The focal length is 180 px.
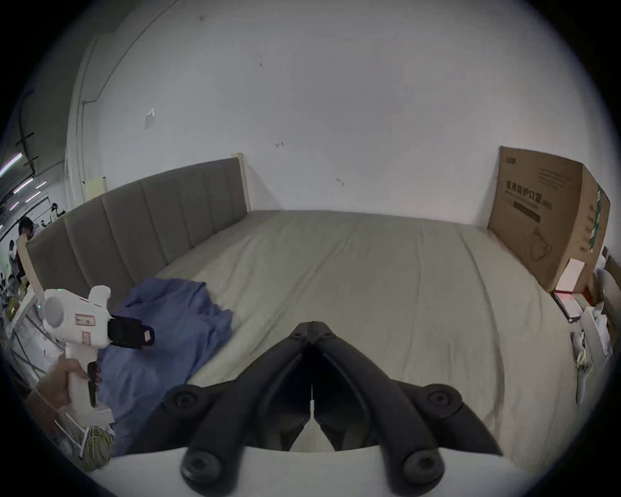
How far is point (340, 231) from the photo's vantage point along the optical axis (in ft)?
2.440

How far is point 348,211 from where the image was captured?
975 mm

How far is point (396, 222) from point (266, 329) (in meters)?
0.740

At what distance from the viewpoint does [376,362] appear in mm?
261

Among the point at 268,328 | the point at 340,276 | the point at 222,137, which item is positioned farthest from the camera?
the point at 222,137

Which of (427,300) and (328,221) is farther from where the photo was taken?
(328,221)

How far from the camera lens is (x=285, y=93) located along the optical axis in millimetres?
753

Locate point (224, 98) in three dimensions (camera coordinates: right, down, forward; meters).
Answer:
(-0.543, -0.952, 0.821)

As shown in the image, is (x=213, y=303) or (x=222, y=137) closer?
(x=213, y=303)

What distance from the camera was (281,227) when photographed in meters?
0.821

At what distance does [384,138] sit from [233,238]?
0.853 m

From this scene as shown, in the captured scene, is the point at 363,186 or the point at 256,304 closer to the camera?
the point at 256,304

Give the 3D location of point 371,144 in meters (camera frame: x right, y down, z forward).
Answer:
(0.301, -0.517, 0.784)

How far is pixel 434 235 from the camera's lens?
0.673 meters

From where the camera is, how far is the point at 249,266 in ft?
1.799

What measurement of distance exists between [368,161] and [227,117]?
905 millimetres

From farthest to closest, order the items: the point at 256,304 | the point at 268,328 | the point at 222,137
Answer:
1. the point at 222,137
2. the point at 256,304
3. the point at 268,328

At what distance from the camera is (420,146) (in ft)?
2.330

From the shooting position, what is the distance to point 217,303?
408 mm

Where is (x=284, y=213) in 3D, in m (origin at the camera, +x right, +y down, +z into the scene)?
(-0.143, -0.196, 1.006)

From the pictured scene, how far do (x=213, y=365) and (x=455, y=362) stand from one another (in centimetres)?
44.0

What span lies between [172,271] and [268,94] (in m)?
1.001

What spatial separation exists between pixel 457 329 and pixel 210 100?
5.291ft
